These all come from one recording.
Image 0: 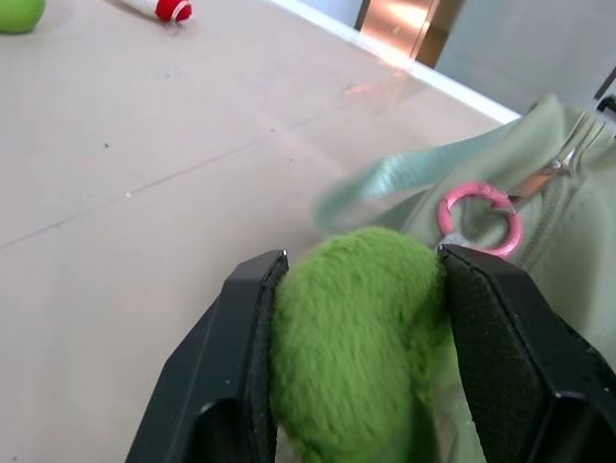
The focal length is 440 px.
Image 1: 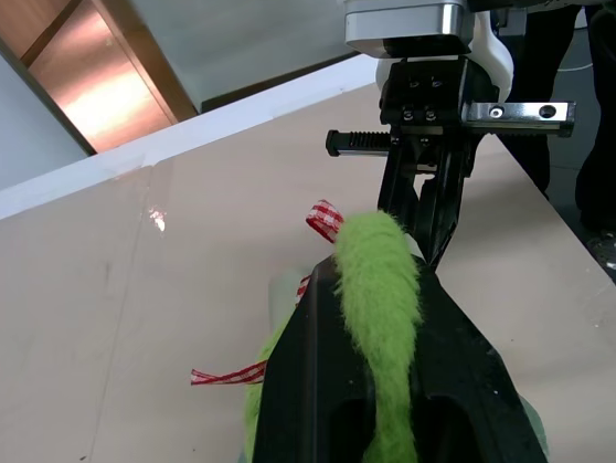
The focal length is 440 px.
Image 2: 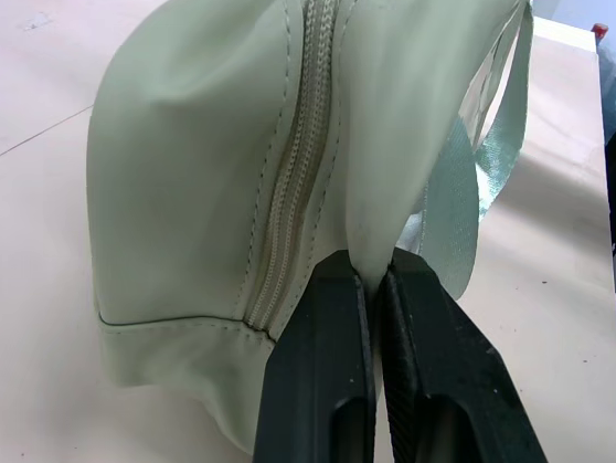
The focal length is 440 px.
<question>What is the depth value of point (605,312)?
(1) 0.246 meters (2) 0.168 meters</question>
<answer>1</answer>
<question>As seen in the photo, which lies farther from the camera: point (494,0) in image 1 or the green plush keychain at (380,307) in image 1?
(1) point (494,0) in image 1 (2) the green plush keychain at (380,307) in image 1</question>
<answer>1</answer>
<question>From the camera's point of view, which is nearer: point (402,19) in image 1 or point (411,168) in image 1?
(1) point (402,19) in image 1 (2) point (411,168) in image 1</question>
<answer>1</answer>
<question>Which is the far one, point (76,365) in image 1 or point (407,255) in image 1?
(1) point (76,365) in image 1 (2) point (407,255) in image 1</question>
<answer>1</answer>
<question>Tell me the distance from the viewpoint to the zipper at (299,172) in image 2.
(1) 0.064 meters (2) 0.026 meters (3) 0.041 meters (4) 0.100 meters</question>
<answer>4</answer>
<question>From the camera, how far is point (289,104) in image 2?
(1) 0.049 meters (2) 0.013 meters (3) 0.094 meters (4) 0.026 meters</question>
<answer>3</answer>
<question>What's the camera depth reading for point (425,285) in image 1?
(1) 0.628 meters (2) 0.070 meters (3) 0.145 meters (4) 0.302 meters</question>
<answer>2</answer>
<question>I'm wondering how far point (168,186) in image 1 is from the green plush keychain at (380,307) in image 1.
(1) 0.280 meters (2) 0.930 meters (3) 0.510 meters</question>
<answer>3</answer>
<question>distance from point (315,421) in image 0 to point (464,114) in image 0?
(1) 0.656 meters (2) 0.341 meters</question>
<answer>1</answer>
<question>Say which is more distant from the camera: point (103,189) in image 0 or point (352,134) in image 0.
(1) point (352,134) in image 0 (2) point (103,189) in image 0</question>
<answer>1</answer>
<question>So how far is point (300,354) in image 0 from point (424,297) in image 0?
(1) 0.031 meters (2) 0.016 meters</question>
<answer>1</answer>
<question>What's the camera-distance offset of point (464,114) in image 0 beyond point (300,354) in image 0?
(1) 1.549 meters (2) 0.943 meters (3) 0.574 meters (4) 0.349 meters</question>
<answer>3</answer>
